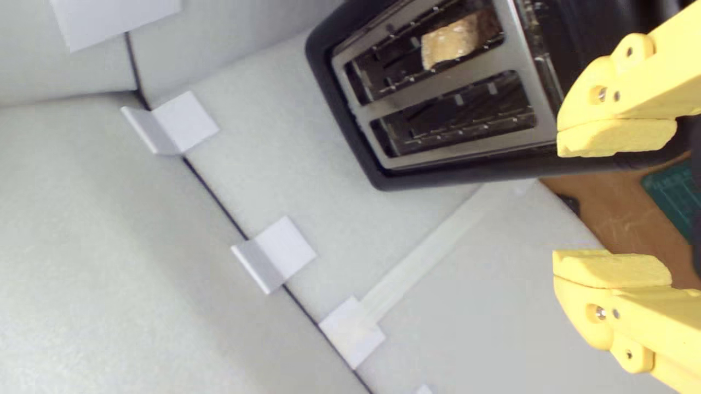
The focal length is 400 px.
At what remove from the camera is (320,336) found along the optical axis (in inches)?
22.07

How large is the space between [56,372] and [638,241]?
0.79 m

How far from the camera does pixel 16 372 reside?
1.062 feet

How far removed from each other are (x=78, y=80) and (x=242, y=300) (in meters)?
0.35

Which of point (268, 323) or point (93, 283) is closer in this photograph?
point (93, 283)

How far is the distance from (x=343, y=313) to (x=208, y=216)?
0.23 metres

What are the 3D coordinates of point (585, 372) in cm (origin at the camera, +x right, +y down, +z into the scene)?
(38.9, 26.7, 64.9)

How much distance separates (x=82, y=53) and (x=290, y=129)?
0.29 metres

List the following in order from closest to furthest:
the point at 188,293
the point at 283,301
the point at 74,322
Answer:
1. the point at 74,322
2. the point at 188,293
3. the point at 283,301

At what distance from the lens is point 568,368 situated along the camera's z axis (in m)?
0.64

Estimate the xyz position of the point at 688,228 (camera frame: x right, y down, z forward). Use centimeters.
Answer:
(50.3, 3.6, 58.4)

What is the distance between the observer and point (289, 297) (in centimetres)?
57.1

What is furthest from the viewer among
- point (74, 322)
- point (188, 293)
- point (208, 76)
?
point (208, 76)

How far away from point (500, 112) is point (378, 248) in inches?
10.75

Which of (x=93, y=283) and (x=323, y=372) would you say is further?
(x=323, y=372)

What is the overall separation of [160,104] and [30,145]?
0.22 m

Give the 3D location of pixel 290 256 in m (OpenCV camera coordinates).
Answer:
(-0.070, 0.077, 0.593)

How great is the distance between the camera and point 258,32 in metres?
0.66

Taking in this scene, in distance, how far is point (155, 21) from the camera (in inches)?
20.27

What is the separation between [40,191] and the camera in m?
0.43

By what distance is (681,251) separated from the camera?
24.16 inches

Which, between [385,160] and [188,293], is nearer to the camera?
[188,293]

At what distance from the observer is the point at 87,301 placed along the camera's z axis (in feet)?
1.27
